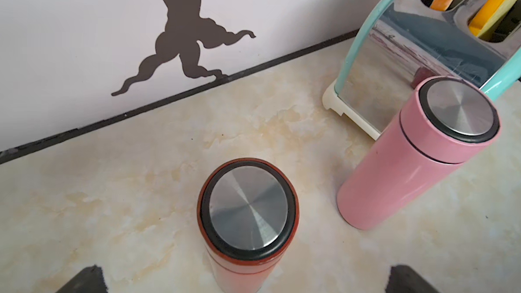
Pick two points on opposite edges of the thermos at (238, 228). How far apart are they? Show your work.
True size ≈ 5.9 cm
Edges: (204, 239), (298, 210)
Apparent size = sqrt((298 - 204)^2 + (239 - 210)^2) = 98 px
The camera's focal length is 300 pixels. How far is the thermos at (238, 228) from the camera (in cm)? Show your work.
Depth = focal length * true size / apparent size = 300 * 5.9 / 98 = 18.1 cm
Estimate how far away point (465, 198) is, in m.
0.416
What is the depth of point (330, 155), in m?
0.444
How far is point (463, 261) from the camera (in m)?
0.372
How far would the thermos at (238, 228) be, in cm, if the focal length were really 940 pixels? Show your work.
Depth = focal length * true size / apparent size = 940 * 5.9 / 98 = 56.6 cm
